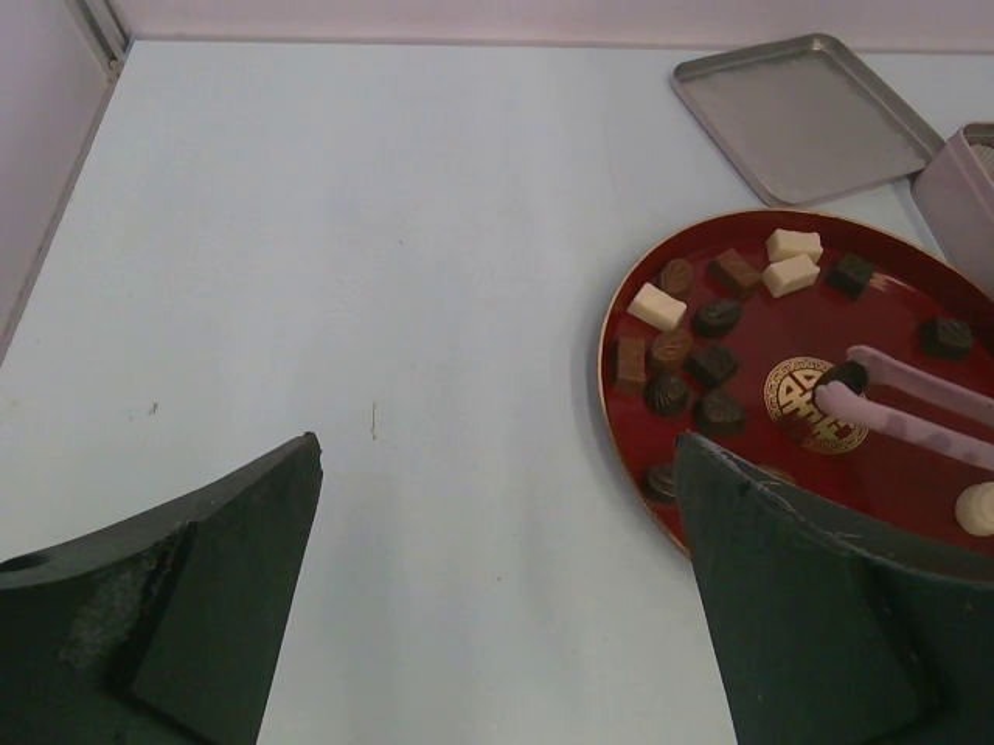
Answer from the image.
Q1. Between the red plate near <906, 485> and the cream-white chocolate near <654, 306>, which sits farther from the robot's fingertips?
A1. The red plate.

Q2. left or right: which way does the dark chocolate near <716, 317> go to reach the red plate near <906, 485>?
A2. Right.

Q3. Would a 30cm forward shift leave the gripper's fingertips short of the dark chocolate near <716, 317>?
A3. No.

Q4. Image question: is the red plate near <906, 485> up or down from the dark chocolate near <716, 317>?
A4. Down.

